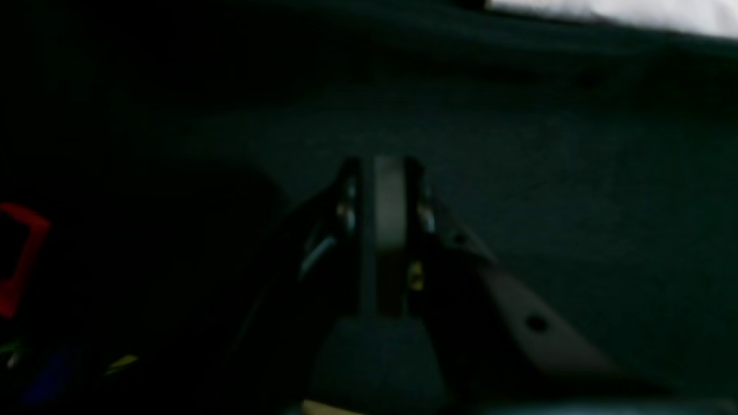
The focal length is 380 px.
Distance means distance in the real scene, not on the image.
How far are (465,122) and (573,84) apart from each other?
45 millimetres

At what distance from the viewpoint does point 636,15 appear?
0.142 metres

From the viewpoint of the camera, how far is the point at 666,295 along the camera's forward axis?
0.149 meters

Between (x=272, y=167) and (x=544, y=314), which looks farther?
(x=272, y=167)

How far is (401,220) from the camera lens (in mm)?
101

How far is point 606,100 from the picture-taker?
0.150 metres

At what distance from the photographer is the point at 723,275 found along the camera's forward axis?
14.5 cm

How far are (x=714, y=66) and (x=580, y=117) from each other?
0.162 feet

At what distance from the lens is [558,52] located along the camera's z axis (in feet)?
0.476

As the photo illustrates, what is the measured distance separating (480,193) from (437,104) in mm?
43

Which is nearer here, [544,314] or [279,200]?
[544,314]

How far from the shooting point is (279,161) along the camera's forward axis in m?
0.179

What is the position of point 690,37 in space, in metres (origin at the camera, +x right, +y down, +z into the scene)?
(0.121, -0.064, 0.137)

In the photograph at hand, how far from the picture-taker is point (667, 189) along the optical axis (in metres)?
0.148

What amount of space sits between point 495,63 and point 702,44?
0.075 metres

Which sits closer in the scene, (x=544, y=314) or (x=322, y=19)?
(x=544, y=314)

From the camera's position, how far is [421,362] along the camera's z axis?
17.4 centimetres

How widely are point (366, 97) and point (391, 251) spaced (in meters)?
0.093

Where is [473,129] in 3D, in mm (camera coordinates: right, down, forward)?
(45, -34, 162)

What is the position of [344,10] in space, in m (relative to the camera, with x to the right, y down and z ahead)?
(-0.011, -0.087, 0.166)
